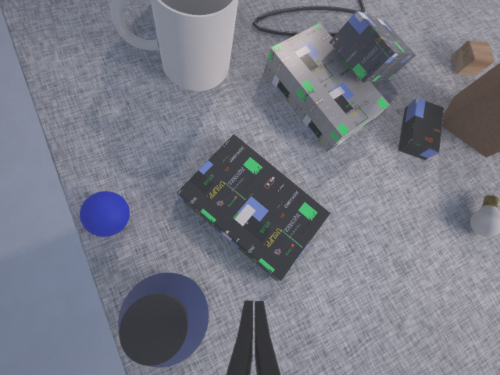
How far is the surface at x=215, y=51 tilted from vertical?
0 deg
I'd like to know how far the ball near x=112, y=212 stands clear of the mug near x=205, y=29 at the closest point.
5 inches
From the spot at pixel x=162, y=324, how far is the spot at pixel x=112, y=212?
6 inches
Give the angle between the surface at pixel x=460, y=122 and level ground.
90 deg
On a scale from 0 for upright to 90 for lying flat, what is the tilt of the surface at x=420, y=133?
90 deg
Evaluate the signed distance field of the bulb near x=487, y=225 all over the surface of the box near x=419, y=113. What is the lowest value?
3 inches
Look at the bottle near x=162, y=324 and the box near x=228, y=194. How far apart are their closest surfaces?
2 inches
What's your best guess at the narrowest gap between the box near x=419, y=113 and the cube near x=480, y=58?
3 inches
